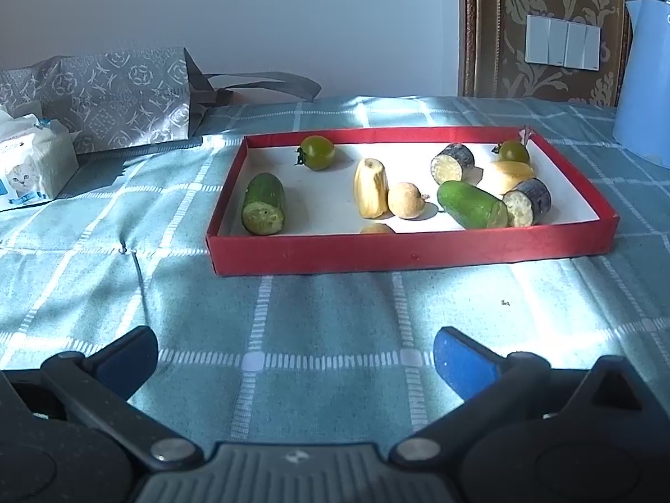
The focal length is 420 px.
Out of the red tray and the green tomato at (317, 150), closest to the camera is the red tray.
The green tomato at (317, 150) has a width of 3.4 cm.
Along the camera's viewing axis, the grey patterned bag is 48.9 cm out.
